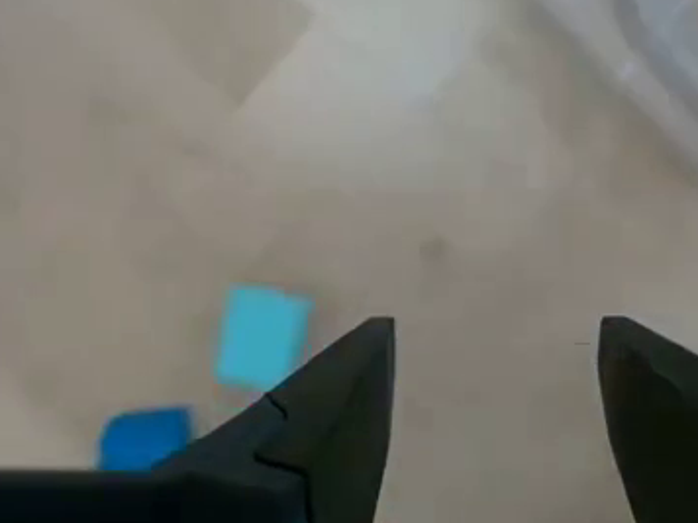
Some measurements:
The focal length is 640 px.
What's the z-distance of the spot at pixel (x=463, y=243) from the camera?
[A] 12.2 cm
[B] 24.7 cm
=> [B] 24.7 cm
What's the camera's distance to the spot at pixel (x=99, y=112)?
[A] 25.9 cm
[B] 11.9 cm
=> [A] 25.9 cm
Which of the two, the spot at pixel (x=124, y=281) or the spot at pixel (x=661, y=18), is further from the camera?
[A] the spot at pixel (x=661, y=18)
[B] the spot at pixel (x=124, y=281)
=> [B] the spot at pixel (x=124, y=281)
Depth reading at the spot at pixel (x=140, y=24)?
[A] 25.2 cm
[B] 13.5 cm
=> [A] 25.2 cm
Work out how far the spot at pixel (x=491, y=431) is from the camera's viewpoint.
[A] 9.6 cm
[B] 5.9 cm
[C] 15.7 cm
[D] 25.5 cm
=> [D] 25.5 cm
